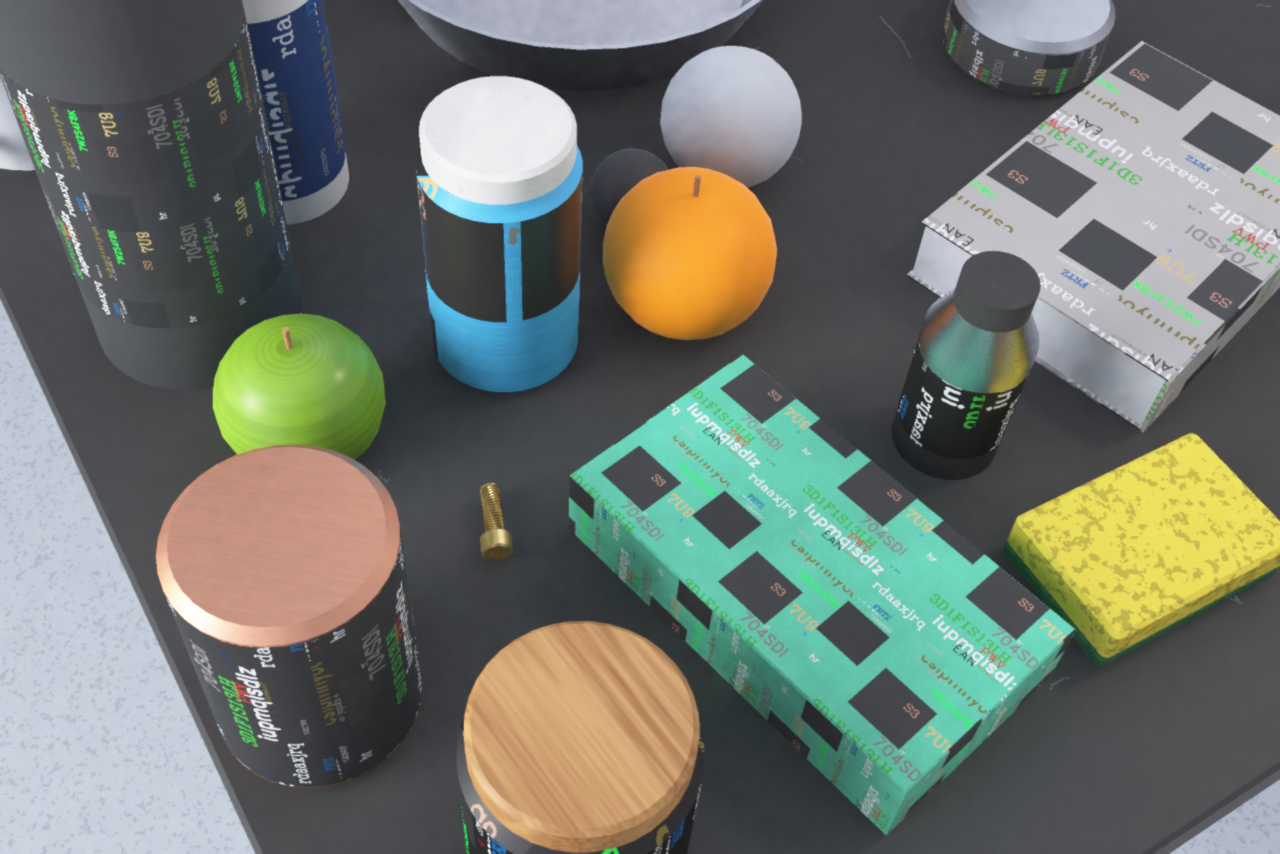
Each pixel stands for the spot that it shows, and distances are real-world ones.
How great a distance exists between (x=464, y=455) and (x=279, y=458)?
0.480ft

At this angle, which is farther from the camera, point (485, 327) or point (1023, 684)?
point (485, 327)

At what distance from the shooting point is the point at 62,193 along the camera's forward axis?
537mm

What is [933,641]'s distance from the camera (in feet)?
1.70

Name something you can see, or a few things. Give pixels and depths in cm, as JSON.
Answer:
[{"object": "can", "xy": [1028, 42], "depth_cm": 73.6}, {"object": "sponge", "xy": [1146, 547], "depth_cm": 56.5}]

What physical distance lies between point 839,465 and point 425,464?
0.557 ft

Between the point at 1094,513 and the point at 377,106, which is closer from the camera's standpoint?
the point at 1094,513

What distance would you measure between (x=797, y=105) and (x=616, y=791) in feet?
1.22

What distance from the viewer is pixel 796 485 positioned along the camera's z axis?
0.56 metres

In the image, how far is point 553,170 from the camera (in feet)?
1.75

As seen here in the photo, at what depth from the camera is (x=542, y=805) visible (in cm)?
41.3

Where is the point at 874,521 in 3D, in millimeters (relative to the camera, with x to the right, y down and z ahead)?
(88, 36, 549)

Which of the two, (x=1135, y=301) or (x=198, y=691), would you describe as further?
(x=1135, y=301)

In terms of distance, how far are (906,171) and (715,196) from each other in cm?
15.8

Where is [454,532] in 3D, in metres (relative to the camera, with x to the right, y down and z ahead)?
(-0.074, 0.042, 0.581)

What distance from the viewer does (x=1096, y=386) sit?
25.08 inches

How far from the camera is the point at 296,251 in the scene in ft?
2.20

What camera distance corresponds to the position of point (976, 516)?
59.9 cm
